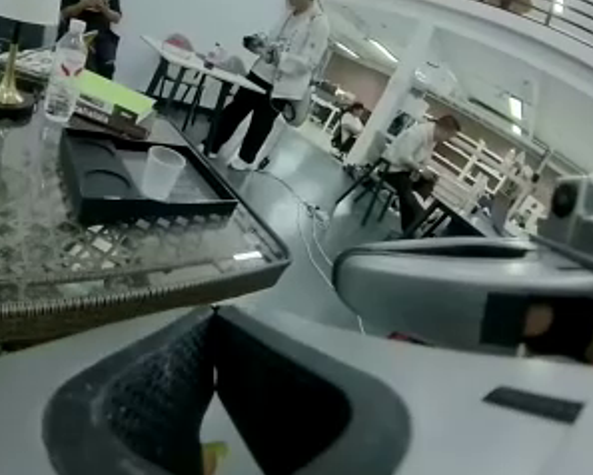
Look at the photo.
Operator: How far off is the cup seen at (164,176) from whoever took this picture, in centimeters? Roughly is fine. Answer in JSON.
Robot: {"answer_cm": 45}
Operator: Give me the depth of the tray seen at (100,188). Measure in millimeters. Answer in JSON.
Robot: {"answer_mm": 393}
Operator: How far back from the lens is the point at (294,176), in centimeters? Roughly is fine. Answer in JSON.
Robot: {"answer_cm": 303}
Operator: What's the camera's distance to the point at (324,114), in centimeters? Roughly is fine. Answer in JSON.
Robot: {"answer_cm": 481}
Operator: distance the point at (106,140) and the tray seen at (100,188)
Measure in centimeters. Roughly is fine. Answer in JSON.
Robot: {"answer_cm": 17}
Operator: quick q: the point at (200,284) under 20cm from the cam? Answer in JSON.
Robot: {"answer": false}
